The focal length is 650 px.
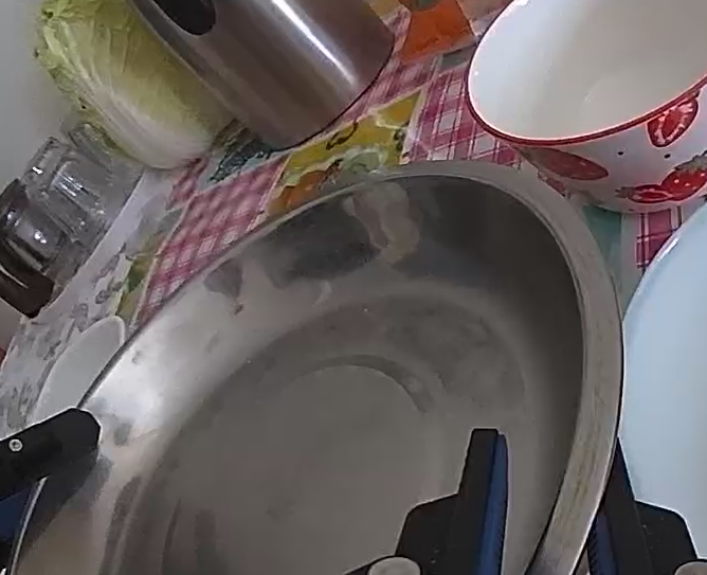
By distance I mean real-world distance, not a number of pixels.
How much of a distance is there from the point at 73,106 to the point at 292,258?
0.375m

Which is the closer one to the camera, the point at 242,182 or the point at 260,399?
the point at 260,399

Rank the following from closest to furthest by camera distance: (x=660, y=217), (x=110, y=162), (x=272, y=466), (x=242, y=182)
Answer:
(x=272, y=466), (x=660, y=217), (x=242, y=182), (x=110, y=162)

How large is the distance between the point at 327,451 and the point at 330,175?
233mm

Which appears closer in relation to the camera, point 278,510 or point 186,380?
point 278,510

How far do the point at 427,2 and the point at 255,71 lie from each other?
127mm

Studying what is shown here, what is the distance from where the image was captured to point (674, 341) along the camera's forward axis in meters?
0.134

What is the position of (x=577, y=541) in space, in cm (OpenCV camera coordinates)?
(3.2, 3.9, 8.8)

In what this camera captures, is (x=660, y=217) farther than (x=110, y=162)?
No

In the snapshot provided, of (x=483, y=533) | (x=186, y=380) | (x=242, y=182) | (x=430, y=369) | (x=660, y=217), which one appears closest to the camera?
(x=483, y=533)

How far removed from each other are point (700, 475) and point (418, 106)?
28.6 cm

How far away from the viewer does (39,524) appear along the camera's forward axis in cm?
21.9

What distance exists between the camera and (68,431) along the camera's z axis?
233 millimetres

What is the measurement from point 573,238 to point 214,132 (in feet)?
1.523

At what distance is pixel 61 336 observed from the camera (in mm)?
595

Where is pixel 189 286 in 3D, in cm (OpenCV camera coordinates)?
(-6.5, 0.0, 25.0)

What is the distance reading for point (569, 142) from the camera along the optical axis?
178 mm

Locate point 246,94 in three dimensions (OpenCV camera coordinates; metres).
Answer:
(-0.079, -0.130, 0.435)

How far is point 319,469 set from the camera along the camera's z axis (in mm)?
182

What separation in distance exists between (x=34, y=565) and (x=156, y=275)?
29.8cm

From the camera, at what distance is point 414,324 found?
7.26 inches

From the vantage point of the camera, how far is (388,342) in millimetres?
189

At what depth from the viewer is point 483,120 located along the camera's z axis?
0.691 ft
